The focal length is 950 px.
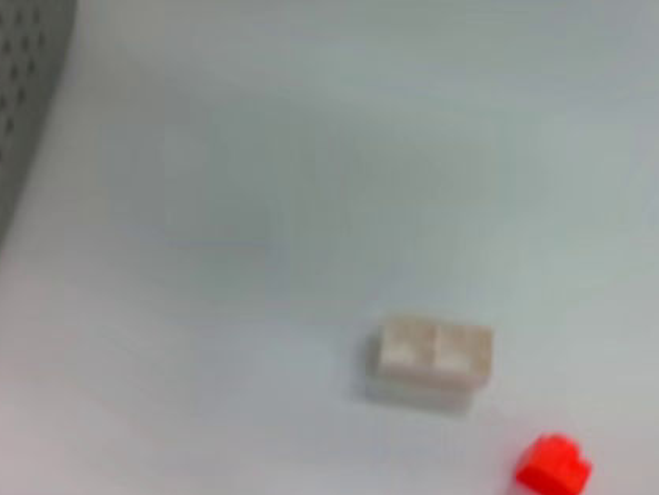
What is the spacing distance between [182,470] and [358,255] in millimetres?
81

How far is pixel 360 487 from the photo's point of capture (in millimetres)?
258

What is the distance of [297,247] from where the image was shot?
0.288 m

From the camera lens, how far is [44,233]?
0.279 meters

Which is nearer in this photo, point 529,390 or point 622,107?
point 529,390

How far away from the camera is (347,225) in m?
0.293

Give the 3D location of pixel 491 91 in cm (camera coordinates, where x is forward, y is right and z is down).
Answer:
(32.2, 5.5, -5.3)

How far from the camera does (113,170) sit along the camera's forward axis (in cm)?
29.2

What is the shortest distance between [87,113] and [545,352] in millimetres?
158

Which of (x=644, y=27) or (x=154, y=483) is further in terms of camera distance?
(x=644, y=27)

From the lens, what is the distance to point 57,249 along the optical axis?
0.912 feet

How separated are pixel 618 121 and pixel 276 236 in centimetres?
12.6

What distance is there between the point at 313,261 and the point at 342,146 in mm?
42

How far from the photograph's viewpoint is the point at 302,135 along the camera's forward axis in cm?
30.6

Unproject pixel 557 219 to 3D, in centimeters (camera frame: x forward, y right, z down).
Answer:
(30.3, 7.3, -0.9)

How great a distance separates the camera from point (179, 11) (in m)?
0.321

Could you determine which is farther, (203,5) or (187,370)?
(203,5)

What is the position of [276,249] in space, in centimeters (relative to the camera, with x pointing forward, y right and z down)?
(28.7, -1.6, 0.0)

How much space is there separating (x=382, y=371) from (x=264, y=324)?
3.7 centimetres

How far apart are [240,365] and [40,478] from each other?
2.30 inches

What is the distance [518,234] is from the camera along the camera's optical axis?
0.299m
